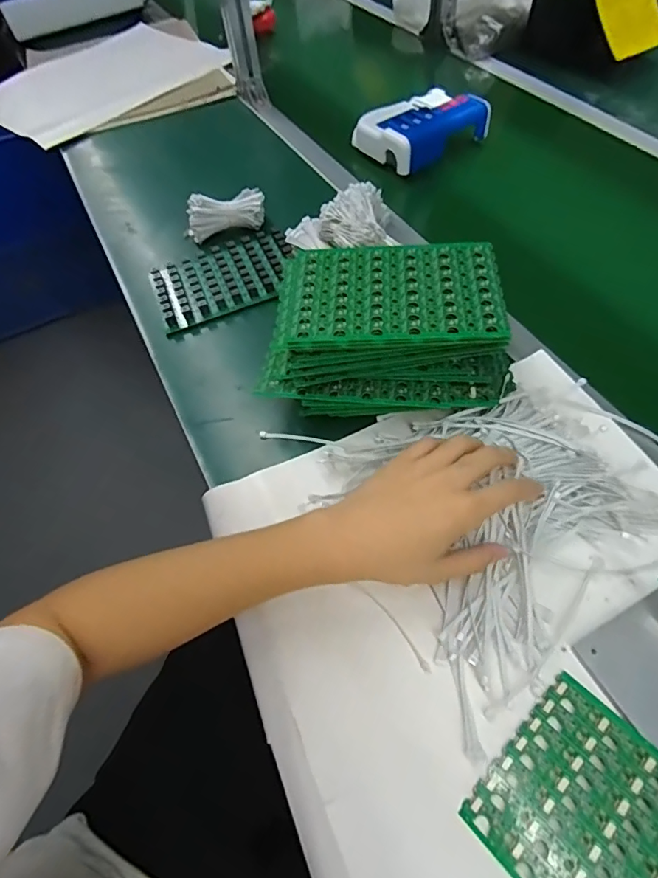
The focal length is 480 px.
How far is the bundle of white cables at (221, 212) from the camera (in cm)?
66.9
